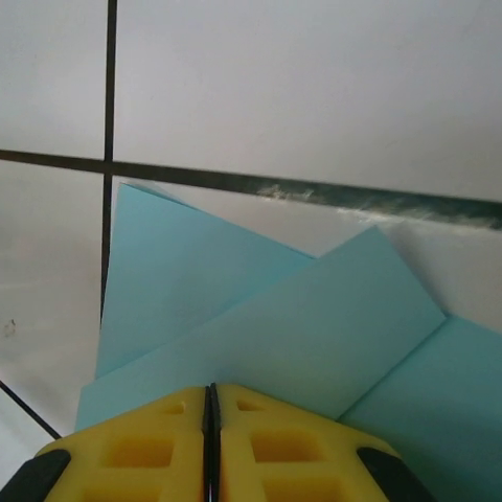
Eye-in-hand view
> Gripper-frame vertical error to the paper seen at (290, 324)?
A correction of 1.0 in up.
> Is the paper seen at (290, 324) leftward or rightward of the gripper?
Right, that's it.
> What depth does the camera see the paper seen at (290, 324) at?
3.1 in, roughly.
